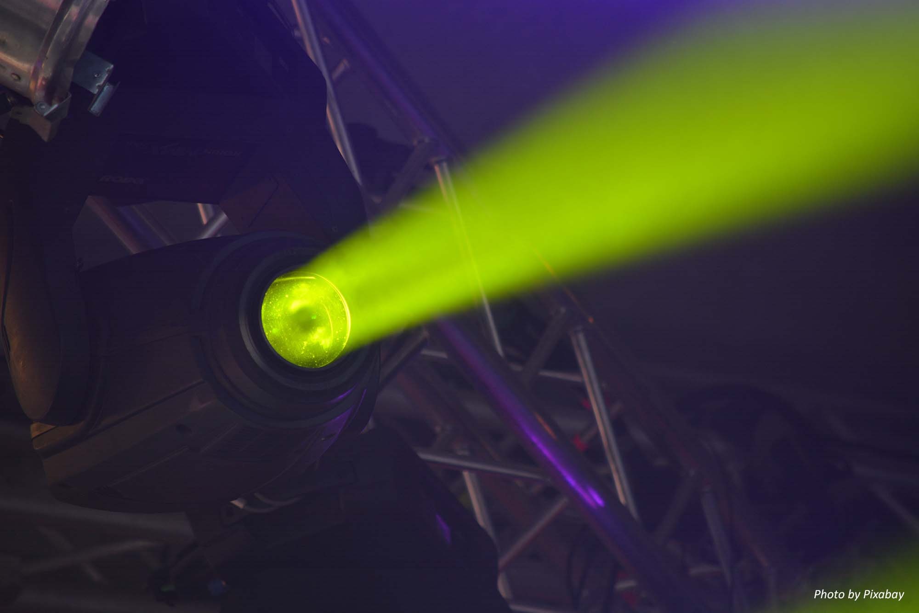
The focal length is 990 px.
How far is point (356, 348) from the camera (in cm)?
94.2
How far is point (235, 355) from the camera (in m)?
0.876
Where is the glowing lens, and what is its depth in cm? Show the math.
Location: (305, 319)
Endpoints: (280, 275), (331, 363)
Span in the image = sqrt((331 - 280)^2 + (363 - 275)^2) = 102 px
Physical span ≈ 9.4 cm
Depth = focal length * physical span / span in the image = 990 * 9.4 / 102 = 91.2 cm
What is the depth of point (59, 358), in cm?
86.5
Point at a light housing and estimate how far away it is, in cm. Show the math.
Location: (198, 381)
Endpoints: (47, 475), (317, 251)
Span in the image = sqrt((317 - 47)^2 + (475 - 251)^2) = 351 px
Physical span ≈ 31.9 cm
Depth = focal length * physical span / span in the image = 990 * 31.9 / 351 = 90.0 cm
